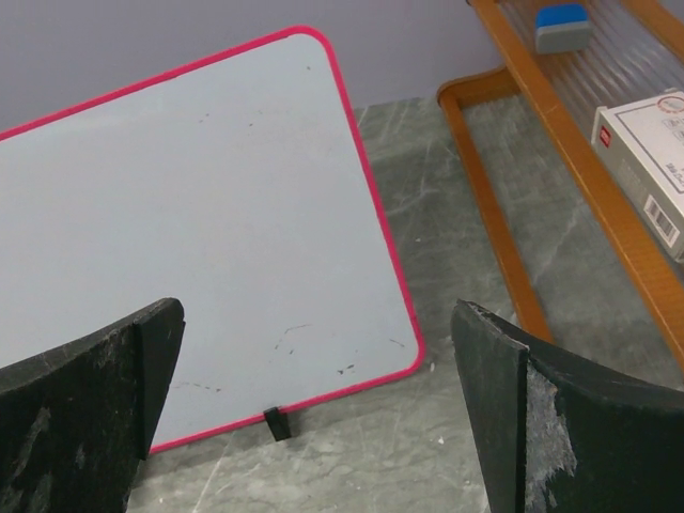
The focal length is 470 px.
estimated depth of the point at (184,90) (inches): 14
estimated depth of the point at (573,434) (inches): 3
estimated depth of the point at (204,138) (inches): 14
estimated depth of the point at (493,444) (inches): 4
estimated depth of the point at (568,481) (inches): 3
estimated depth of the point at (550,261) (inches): 19
